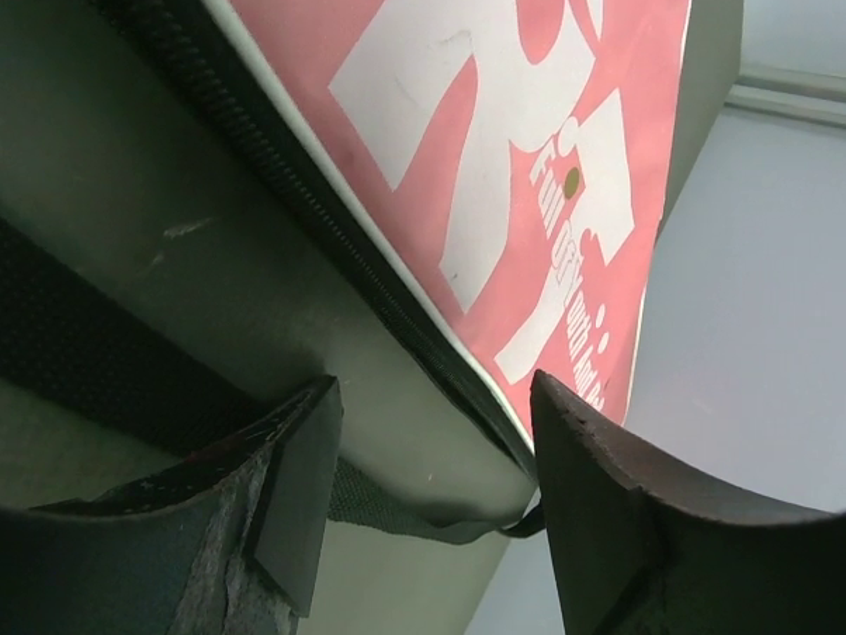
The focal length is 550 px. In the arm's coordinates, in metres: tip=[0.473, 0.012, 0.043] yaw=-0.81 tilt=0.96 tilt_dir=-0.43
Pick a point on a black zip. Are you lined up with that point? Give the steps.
Black zip: pixel (155, 9)
Where the gripper would land if it went straight down: (373, 352)
Gap right in the image ≈ -0.047 m
Gap up in the image ≈ 0.092 m
Image right, in the arm's axes = (cos(yaw), sin(yaw)) = (cos(-0.81), sin(-0.81)) = (0.689, -0.724)
Image up, in the arm's axes = (-sin(yaw), cos(yaw)) = (0.724, 0.689)
Move = gap right × image right + gap up × image up = -0.047 × (0.689, -0.724) + 0.092 × (0.724, 0.689) = (0.034, 0.097) m
New position = tip + move = (0.473, 0.012) + (0.034, 0.097) = (0.507, 0.109) m
Length of the move = √(0.034² + 0.097²) = 0.103 m
Lined up (within 0.02 m)? 0.103 ≥ 0.02, so no
